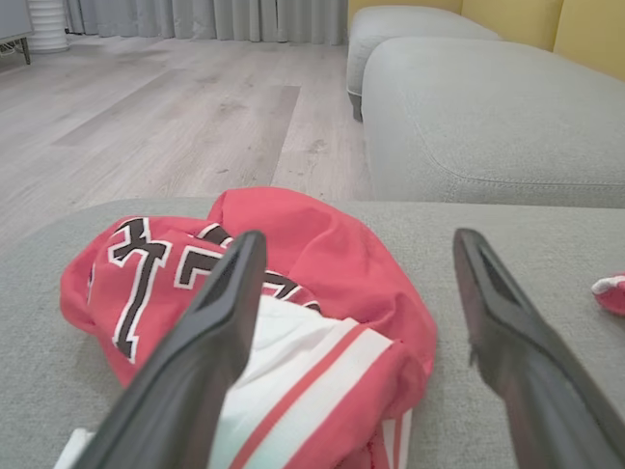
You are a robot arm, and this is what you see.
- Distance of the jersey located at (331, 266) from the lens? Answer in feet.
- 0.7 feet
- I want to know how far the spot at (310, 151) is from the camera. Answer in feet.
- 5.0 feet
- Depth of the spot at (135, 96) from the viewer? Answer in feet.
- 6.8 feet
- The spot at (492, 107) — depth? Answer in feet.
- 2.3 feet
